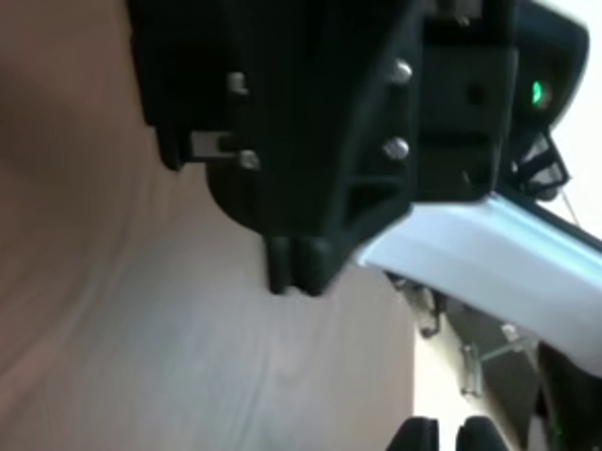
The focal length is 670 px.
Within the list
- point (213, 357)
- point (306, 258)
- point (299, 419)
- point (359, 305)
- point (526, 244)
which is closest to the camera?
point (306, 258)

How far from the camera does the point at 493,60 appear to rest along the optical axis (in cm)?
18.3

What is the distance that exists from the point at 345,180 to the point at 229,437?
457 mm

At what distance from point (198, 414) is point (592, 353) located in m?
0.313

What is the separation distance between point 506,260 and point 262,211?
0.204 m

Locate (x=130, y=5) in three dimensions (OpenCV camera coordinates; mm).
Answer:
(-41, -55, 178)

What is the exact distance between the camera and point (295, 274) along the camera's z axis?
12.4 cm

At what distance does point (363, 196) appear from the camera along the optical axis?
0.554 ft

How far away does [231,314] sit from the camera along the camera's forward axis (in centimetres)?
63.5

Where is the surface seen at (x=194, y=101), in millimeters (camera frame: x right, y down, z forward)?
(-29, -35, 198)

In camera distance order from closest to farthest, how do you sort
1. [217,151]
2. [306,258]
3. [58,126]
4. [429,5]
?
1. [306,258]
2. [429,5]
3. [217,151]
4. [58,126]

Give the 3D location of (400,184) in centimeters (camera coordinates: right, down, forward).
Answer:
(2.7, -1.1, 17.6)

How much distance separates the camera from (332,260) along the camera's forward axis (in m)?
0.134

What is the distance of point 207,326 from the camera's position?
59.2 cm

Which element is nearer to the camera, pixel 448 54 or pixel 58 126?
pixel 448 54

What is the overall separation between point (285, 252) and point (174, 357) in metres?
0.436

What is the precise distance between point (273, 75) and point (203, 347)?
0.456 meters

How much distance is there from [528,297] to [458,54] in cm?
16.5

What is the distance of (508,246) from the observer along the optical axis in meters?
0.297

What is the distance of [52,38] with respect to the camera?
587mm

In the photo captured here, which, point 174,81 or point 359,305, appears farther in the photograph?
point 359,305

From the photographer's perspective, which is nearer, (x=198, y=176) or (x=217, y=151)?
(x=217, y=151)

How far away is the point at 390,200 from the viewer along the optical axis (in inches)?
6.73
